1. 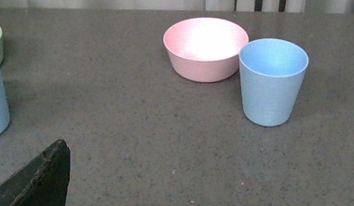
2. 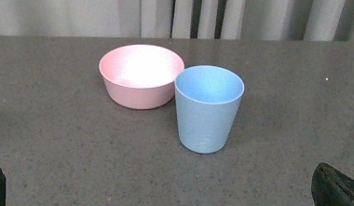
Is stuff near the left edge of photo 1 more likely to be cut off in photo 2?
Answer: yes
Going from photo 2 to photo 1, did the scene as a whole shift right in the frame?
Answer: yes
